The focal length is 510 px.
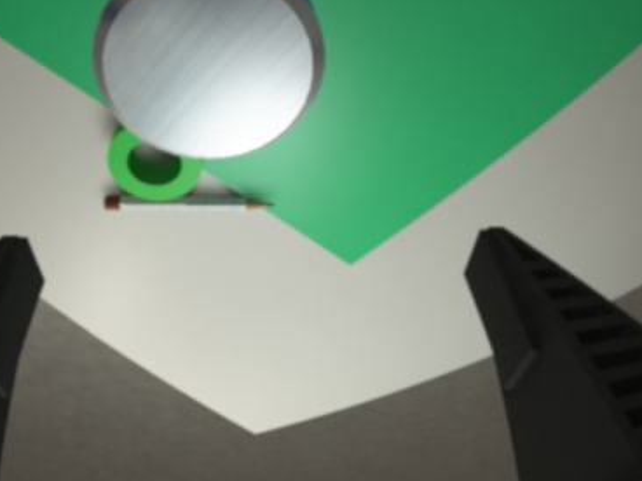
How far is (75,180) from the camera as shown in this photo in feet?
0.97

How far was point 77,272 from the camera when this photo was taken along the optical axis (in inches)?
14.10

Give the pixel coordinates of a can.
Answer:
[211, 35]

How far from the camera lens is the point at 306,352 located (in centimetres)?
47.1

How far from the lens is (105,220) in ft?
1.06

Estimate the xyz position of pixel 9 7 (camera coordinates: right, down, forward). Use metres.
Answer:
(-0.158, -0.120, 0.207)

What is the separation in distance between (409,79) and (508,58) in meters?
0.06

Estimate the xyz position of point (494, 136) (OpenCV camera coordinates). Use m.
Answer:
(0.114, -0.065, 0.313)

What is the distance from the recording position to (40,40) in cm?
22.5

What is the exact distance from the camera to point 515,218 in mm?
374

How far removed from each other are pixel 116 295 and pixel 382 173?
22.8 centimetres

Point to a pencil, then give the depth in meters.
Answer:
(184, 204), 0.310 meters

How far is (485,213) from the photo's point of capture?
14.36 inches

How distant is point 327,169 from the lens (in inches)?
12.44
